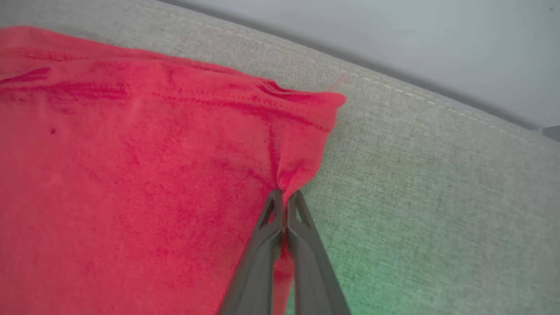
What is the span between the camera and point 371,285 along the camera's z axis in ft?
0.386

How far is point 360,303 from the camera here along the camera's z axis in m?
0.119

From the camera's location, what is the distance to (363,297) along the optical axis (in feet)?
0.390
